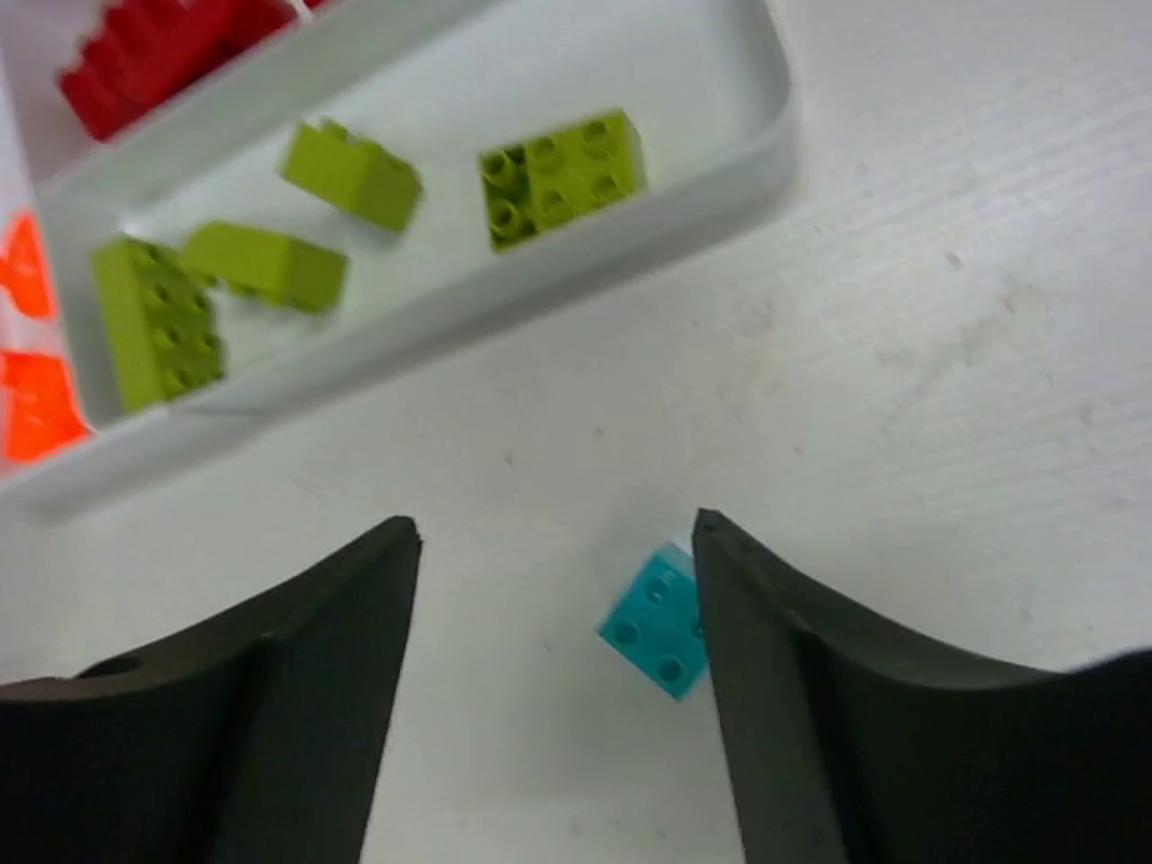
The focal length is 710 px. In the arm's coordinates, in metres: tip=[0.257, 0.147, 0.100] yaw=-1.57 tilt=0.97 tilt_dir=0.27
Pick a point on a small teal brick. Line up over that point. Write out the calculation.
Small teal brick: pixel (654, 629)
Spot straight below the gripper: (657, 508)
Offset right in the picture ≈ 0.004 m
Offset up in the picture ≈ -0.034 m
Picture right, in the arm's axes = (cos(yaw), sin(yaw)) = (cos(-1.57), sin(-1.57)) = (0.001, -1.000)
Picture up, in the arm's axes = (-sin(yaw), cos(yaw)) = (1.000, 0.001)
Move = offset right × picture right + offset up × picture up = 0.004 × (0.001, -1.000) + (-0.034) × (1.000, 0.001) = (-0.034, -0.004) m
New position = tip + move = (0.257, 0.147) + (-0.034, -0.004) = (0.223, 0.143) m
Length of the move = √((-0.034)² + (-0.004)²) = 0.034 m
Lined up before the move (within 0.02 m)? 0.034 ≥ 0.02, so no
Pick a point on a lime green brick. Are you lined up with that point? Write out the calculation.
Lime green brick: pixel (350, 171)
Spot straight below the gripper: (657, 508)
Offset right in the picture ≈ -0.084 m
Offset up in the picture ≈ 0.105 m
Picture right, in the arm's axes = (cos(yaw), sin(yaw)) = (cos(-1.57), sin(-1.57)) = (0.001, -1.000)
Picture up, in the arm's axes = (-sin(yaw), cos(yaw)) = (1.000, 0.001)
Move = offset right × picture right + offset up × picture up = -0.084 × (0.001, -1.000) + 0.105 × (1.000, 0.001) = (0.105, 0.084) m
New position = tip + move = (0.257, 0.147) + (0.105, 0.084) = (0.362, 0.231) m
Length of the move = √(0.105² + 0.084²) = 0.134 m
Lined up (within 0.02 m)? 0.134 ≥ 0.02, so no
